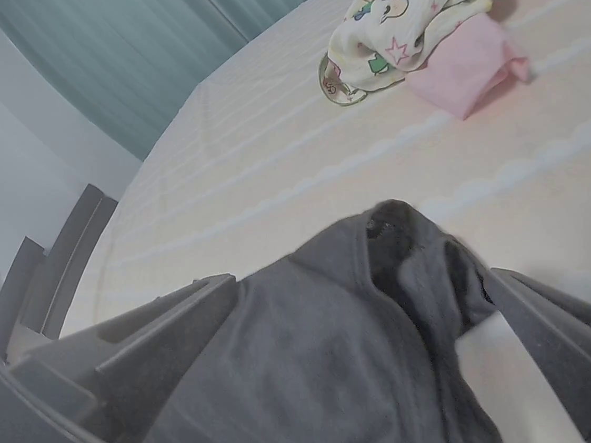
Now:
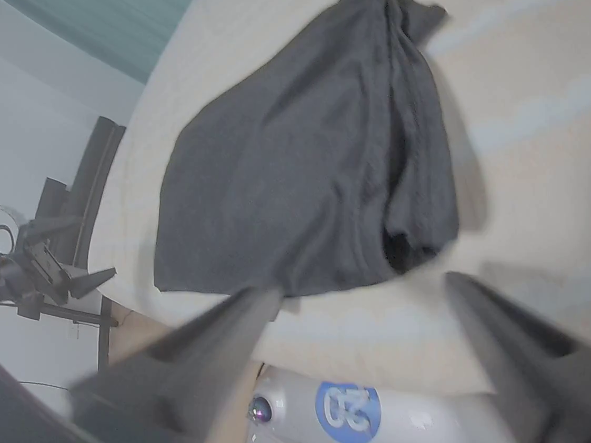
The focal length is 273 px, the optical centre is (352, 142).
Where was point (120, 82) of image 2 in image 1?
[115, 153]
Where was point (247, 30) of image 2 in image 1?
[243, 171]
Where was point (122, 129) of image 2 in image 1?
[111, 203]
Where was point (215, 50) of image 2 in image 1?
[207, 179]
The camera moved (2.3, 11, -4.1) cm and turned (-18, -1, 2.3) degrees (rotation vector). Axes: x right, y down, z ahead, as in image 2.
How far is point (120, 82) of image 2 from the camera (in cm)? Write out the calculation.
Match in image 1: (115, 153)
Lens distortion: too large to triangulate
Depth by eye: about 191.4 cm
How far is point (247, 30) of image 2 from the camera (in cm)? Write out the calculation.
Match in image 1: (243, 171)
Lens distortion: too large to triangulate
Depth by eye: about 40.3 cm
